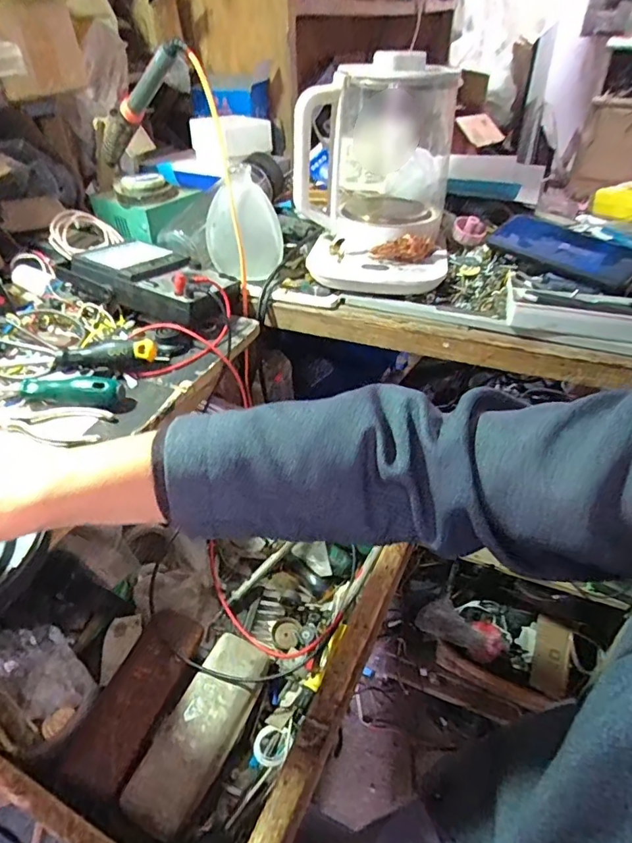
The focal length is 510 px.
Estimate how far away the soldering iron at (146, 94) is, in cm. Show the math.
Edges: (178, 38), (103, 162)
Physical size across the line of sight ≈ 17.2 cm
Size in the image = √((178 - 103)² + (162 - 38)²) = 145 px
Depth = focal length × physical size / size in the image = 510 × 17.2 / 145 = 60.5 cm
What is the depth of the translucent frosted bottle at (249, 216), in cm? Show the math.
Edges: (232, 167), (261, 283)
Physical size across the line of sight ≈ 14.7 cm
Size in the image = √((261 - 232)² + (283 - 167)²) = 120 px
Depth = focal length × physical size / size in the image = 510 × 14.7 / 120 = 62.5 cm
